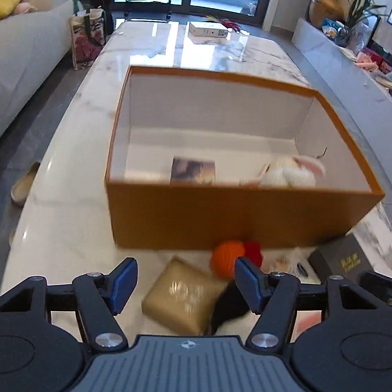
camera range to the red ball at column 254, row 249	262 millimetres
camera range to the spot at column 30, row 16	820 millimetres
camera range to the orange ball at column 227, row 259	258 millimetres
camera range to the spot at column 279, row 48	814 millimetres
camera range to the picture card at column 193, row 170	337 millimetres
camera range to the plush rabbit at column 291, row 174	295 millimetres
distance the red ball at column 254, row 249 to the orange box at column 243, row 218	39 millimetres
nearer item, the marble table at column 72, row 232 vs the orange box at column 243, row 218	The orange box
